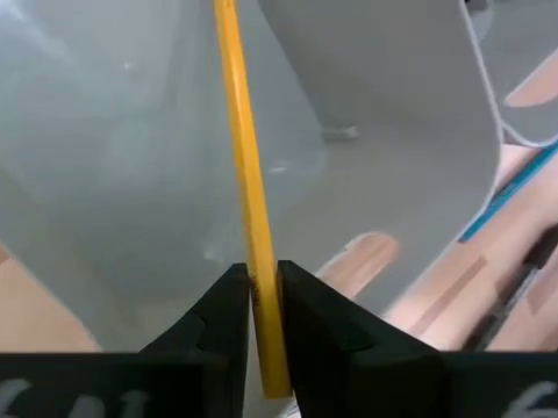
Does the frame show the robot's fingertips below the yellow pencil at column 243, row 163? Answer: yep
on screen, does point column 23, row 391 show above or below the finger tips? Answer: below
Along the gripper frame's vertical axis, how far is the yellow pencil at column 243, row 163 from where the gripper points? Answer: up: 0.033 m
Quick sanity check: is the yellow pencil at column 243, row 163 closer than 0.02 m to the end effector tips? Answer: nope
